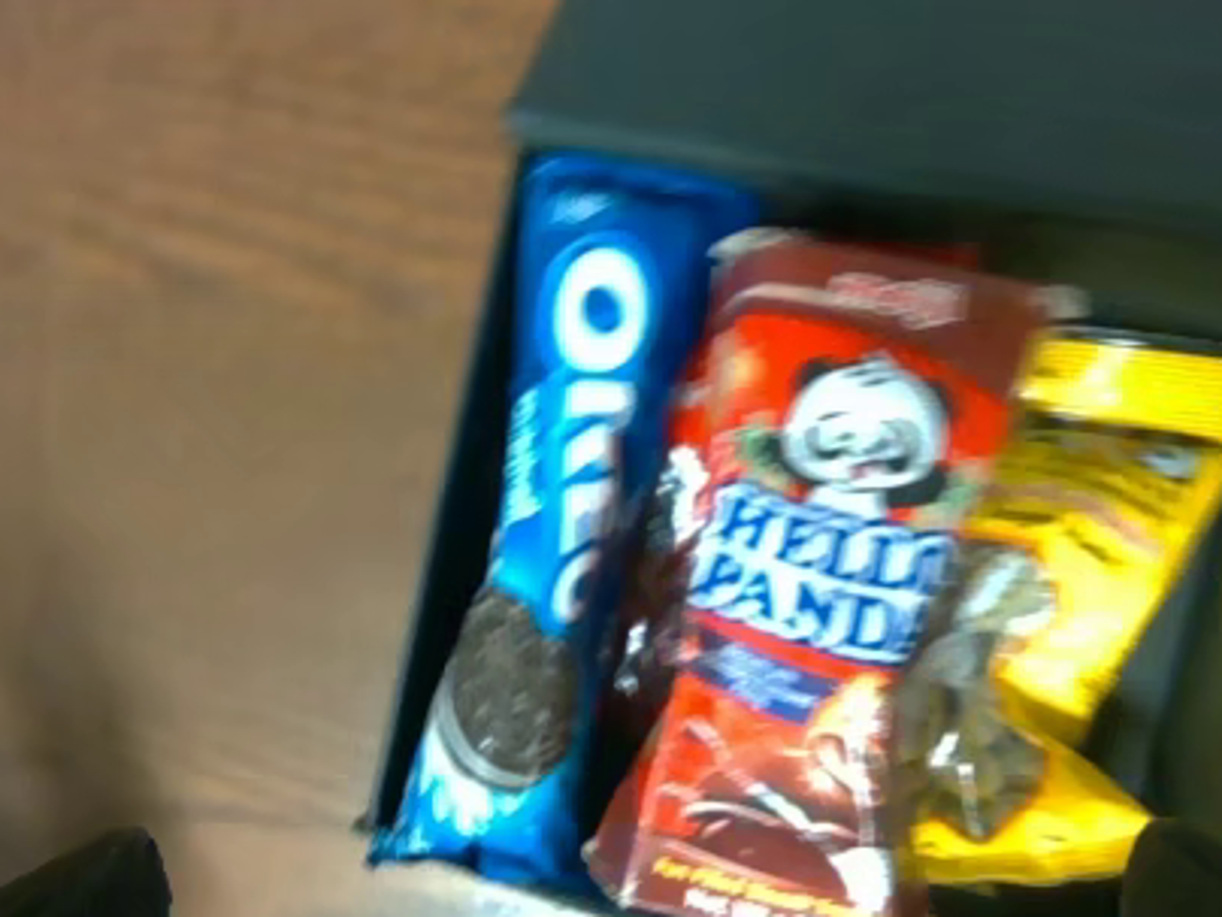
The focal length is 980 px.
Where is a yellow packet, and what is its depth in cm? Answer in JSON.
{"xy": [1117, 467], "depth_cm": 25.4}
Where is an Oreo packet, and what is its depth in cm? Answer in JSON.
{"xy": [621, 222], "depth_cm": 22.9}
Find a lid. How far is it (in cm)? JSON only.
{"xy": [1214, 119], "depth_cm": 20.4}
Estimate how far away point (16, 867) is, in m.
0.376
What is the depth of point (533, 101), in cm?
23.6
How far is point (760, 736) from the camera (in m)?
0.210
